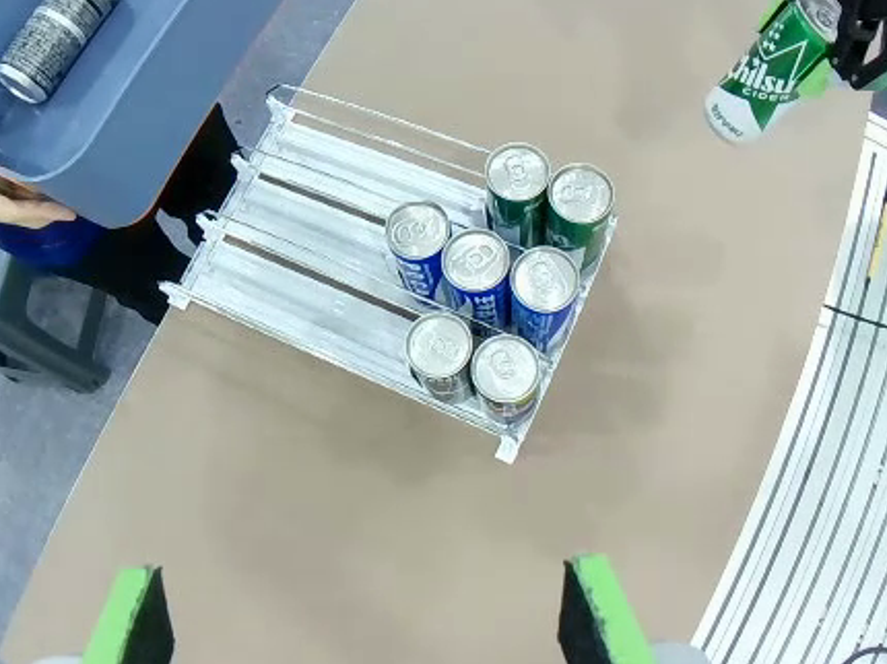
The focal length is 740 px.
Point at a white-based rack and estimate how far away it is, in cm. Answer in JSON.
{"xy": [291, 260], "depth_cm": 73.2}
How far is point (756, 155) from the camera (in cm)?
67.2
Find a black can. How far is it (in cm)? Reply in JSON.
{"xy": [77, 7], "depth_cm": 53.6}
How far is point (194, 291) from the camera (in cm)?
74.3
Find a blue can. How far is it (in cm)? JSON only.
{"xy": [475, 264], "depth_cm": 55.1}
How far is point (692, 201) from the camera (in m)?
0.674
